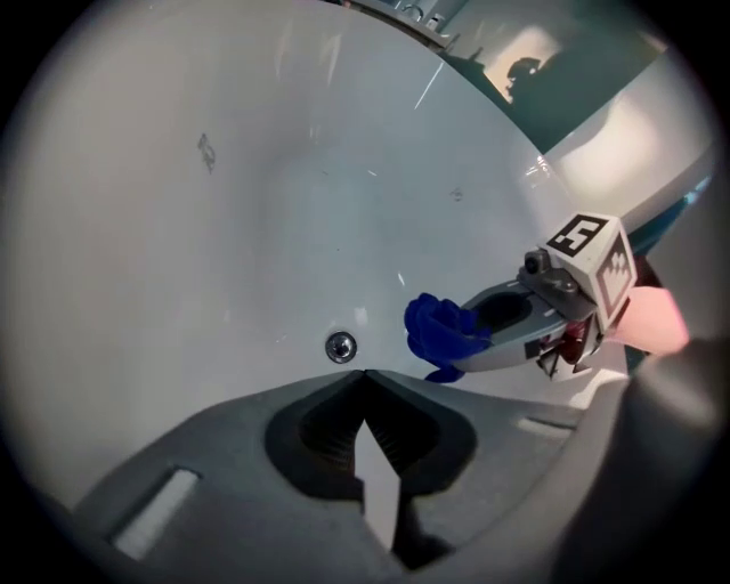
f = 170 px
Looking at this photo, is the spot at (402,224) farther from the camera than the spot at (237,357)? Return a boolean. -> True
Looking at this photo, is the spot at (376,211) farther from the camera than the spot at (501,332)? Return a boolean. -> True
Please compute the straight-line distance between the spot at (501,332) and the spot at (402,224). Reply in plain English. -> The segment joining the spot at (501,332) and the spot at (402,224) has a length of 16.6 inches.
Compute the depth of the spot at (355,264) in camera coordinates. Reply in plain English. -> The spot at (355,264) sits 17.0 inches from the camera.
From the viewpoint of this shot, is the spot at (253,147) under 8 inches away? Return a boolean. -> False
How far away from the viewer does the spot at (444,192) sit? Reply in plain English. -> Relative to the camera, the spot at (444,192) sits at a depth of 15.3 inches.
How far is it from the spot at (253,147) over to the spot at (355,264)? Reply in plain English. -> distance from the spot at (253,147) to the spot at (355,264) is roughly 18.7 inches
